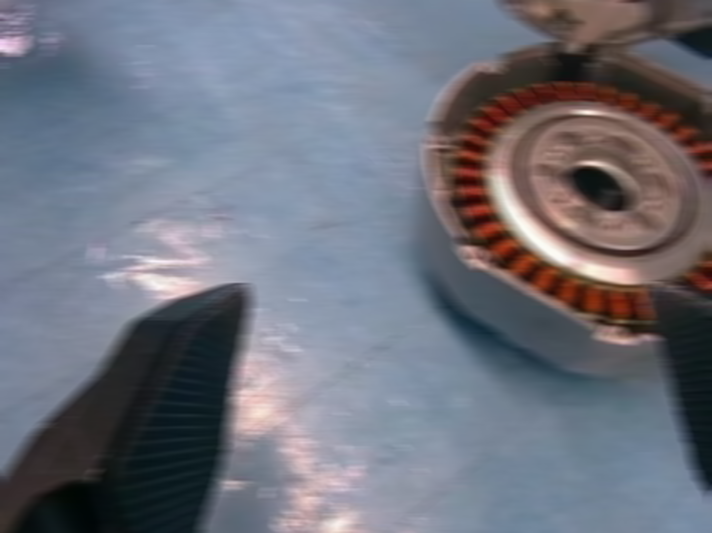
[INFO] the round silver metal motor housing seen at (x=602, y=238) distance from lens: 0.148 m.
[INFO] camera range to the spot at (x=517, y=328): 0.146 m.
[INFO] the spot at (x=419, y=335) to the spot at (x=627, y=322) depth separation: 0.023 m.
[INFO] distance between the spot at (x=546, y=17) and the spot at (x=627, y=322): 0.093 m.
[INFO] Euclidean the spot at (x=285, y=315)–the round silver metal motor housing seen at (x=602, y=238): 0.086 m.
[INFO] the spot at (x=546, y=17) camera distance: 0.170 m.
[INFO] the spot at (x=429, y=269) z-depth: 0.173 m.
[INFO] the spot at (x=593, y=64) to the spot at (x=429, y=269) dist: 0.083 m.
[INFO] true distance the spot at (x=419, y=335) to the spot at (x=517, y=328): 0.029 m.
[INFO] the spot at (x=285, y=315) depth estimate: 0.164 m.
